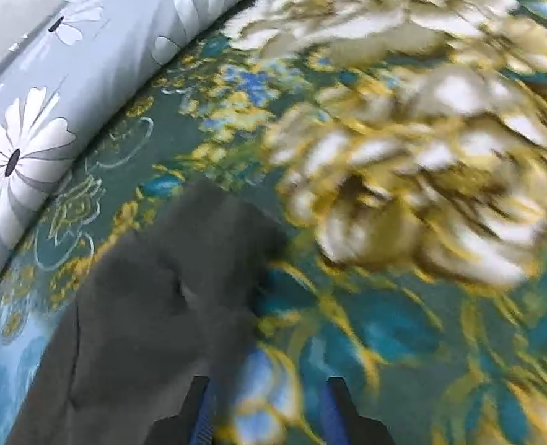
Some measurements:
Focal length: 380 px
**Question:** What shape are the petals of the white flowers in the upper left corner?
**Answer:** They are long and narrow with tapered ends, spreading out from a dark center.

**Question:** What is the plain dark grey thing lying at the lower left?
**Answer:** It is a crumpled piece of dark grey fabric.

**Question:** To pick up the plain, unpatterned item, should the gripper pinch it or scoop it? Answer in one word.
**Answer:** Pinch

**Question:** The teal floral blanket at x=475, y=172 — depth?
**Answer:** 0.197 metres

